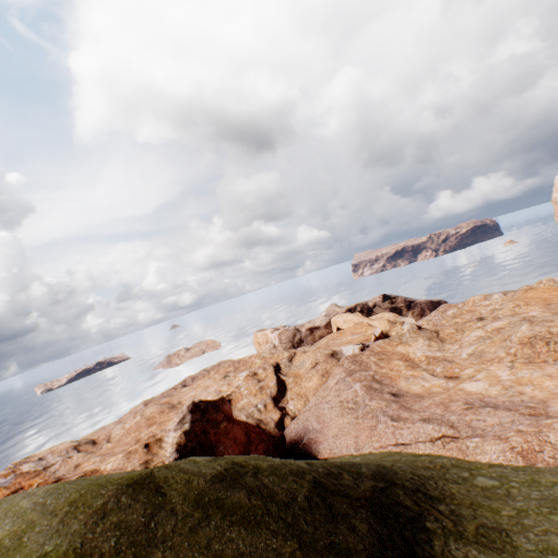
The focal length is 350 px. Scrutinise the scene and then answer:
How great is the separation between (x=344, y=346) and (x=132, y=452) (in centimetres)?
3738

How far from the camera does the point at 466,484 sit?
700 inches

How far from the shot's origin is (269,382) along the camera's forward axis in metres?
51.6

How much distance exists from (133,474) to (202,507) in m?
2.70

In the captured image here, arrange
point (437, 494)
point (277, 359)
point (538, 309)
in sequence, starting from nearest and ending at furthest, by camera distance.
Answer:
point (437, 494) < point (538, 309) < point (277, 359)

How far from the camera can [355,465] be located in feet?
57.0

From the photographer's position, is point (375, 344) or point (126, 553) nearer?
point (126, 553)

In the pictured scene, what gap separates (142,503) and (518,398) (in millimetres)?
26867

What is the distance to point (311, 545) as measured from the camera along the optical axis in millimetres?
9798

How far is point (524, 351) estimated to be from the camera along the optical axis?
112 feet

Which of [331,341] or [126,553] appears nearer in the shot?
[126,553]

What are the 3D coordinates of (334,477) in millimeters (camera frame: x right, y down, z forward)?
(2191, 7929, 14081)

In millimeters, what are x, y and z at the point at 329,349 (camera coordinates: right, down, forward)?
(7611, 11019, 53848)

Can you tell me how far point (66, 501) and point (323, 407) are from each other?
32.1 meters

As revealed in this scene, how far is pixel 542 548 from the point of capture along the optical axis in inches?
472

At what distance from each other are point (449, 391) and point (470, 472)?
39.9 ft

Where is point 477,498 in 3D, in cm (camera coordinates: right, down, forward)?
(887, 986, 1603)

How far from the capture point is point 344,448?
3097 cm

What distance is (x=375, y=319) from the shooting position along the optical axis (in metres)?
80.1

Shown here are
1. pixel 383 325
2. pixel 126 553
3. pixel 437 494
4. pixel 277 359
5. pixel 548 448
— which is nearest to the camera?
pixel 126 553

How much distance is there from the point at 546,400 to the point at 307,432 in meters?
20.9

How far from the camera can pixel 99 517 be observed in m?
9.15
